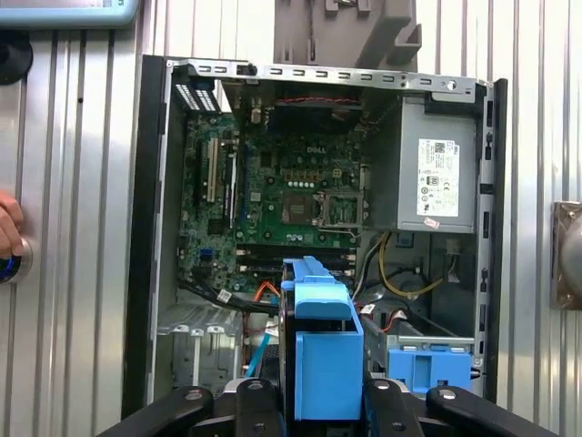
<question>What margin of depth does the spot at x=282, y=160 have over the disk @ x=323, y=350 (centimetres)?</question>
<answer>By about 39.4 centimeters.</answer>
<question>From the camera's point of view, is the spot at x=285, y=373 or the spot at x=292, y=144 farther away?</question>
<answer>The spot at x=292, y=144, by depth.</answer>
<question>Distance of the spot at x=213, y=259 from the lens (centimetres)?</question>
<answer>The camera is 49.2 centimeters from the spot at x=213, y=259.</answer>
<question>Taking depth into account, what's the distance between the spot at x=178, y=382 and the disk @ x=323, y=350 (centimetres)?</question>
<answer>~46.5 centimeters</answer>
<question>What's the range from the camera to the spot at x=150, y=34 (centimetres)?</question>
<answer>52.1 centimeters.</answer>
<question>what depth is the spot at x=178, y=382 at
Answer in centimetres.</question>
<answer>It's roughly 50.1 centimeters from the lens.</answer>
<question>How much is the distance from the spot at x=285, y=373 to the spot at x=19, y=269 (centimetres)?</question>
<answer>~52.8 centimeters</answer>
